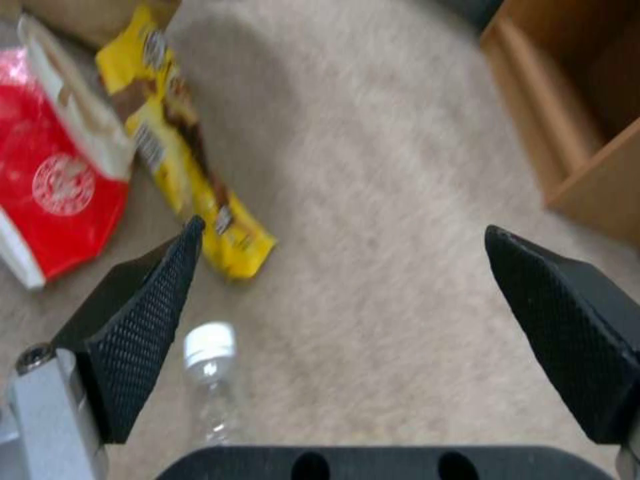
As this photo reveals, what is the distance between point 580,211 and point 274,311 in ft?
2.02

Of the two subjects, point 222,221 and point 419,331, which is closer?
point 222,221

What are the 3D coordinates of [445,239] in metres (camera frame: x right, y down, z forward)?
(0.171, -0.002, 0.440)

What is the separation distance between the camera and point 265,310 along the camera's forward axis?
297 millimetres

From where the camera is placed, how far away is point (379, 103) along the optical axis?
19.86 inches

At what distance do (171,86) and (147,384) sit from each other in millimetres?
256

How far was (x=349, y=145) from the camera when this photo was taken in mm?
435

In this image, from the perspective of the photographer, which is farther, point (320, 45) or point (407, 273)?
point (320, 45)

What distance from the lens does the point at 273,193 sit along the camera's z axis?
353mm

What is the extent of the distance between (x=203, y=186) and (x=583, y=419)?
0.28 m

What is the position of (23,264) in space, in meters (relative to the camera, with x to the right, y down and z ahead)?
(-0.198, 0.011, 0.216)

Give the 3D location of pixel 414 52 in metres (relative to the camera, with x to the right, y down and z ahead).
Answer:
(0.183, -0.275, 0.623)

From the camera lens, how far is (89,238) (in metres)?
0.25

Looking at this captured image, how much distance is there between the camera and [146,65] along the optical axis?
11.32 inches

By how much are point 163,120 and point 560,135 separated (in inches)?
26.23

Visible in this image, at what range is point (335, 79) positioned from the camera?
0.48 meters

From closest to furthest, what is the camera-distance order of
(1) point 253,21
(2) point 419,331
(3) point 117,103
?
(3) point 117,103 → (2) point 419,331 → (1) point 253,21

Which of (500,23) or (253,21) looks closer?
(253,21)

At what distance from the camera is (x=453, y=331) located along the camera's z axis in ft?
1.25

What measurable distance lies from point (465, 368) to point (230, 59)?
398mm

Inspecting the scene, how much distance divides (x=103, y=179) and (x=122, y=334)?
0.775 feet

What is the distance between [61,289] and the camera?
0.24 meters

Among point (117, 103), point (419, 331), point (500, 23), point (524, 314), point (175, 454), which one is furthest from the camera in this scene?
point (500, 23)
